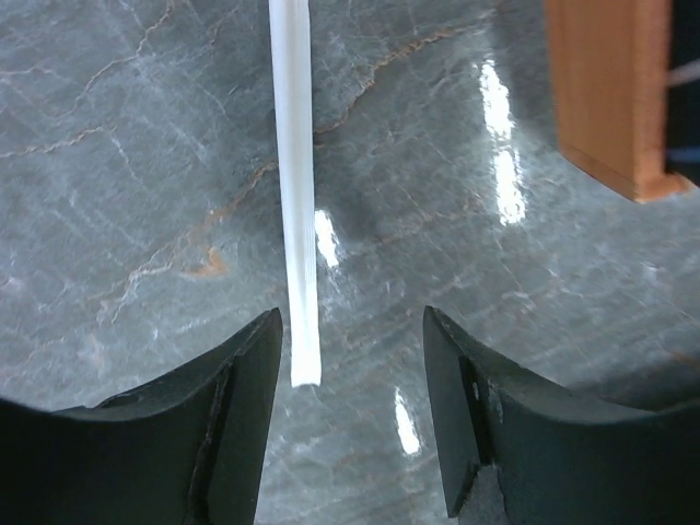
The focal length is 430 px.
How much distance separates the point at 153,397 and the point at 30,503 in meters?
0.036

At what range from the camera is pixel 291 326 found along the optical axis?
195 mm

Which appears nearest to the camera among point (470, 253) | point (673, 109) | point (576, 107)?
point (673, 109)

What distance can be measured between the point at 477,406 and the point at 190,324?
148 millimetres

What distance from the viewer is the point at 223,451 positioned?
8.4cm

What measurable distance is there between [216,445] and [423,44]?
0.129m

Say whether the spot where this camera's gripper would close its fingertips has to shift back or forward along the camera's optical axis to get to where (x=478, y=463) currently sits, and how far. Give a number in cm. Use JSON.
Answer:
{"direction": "back", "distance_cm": 6.9}

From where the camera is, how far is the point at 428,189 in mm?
164

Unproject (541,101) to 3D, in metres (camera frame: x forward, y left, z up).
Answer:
(0.149, -0.065, 0.057)

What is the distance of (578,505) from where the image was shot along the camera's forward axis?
0.169ft

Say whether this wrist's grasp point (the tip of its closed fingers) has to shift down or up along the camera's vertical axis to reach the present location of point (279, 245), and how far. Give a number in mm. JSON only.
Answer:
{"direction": "up", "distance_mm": 26}

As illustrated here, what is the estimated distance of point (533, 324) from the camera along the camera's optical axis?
20.4 cm

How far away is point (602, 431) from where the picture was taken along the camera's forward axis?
1.69 inches

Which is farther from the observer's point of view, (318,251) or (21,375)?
(21,375)

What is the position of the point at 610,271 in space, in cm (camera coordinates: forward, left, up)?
(19.0, -11.3, -0.3)

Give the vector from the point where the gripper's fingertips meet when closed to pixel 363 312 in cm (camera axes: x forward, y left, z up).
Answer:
(4.5, -0.5, -0.3)

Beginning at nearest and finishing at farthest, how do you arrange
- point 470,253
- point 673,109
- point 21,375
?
point 673,109, point 470,253, point 21,375

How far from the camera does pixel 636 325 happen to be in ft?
0.681

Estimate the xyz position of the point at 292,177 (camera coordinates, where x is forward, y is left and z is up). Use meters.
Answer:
(0.158, 0.023, 0.032)

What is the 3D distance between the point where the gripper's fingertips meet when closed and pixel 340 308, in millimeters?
44

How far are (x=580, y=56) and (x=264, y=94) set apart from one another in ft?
0.320

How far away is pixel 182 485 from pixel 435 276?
13.8 cm

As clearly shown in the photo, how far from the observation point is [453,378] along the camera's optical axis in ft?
0.331

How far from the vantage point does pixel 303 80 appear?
0.141 metres

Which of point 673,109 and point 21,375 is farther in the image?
point 21,375

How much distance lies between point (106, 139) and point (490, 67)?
0.134 m

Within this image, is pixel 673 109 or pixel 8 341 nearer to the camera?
pixel 673 109
